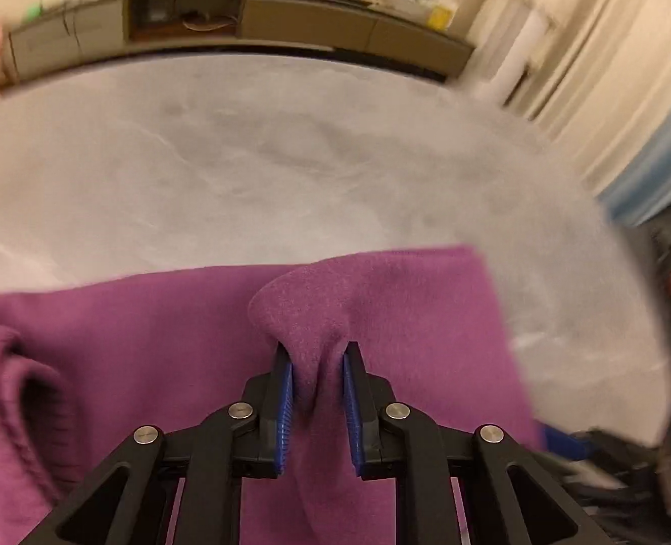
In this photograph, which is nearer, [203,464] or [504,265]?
[203,464]

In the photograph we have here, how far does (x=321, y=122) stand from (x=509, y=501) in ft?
1.06

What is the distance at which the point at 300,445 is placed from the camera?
0.12m

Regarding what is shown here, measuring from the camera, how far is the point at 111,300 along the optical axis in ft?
0.49

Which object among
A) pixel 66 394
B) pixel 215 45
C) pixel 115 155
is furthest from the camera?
pixel 215 45

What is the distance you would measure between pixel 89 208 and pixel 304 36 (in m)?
1.27

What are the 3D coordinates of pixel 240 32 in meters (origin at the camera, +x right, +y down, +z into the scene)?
(-0.361, -0.967, 0.930)

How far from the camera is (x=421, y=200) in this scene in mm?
271

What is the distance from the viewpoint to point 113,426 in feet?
0.38

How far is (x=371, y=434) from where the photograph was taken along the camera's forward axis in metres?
0.07

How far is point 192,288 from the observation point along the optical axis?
0.554 ft

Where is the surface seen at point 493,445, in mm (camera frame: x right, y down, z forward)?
(40, 43, 62)

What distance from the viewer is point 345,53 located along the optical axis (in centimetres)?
115.3

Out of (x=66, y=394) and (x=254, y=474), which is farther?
(x=66, y=394)

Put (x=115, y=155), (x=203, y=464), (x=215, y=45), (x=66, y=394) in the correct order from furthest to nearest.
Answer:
(x=215, y=45) > (x=115, y=155) > (x=66, y=394) > (x=203, y=464)

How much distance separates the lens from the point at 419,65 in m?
1.26

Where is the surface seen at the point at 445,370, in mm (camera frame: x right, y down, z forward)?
(68, 60, 177)

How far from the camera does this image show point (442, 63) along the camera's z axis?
1.26 m

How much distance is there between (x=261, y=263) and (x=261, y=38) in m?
1.26

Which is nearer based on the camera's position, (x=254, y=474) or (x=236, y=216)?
(x=254, y=474)

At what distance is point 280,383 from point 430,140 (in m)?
0.34

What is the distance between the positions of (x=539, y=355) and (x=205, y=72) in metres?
0.47

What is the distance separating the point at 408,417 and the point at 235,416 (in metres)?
0.05
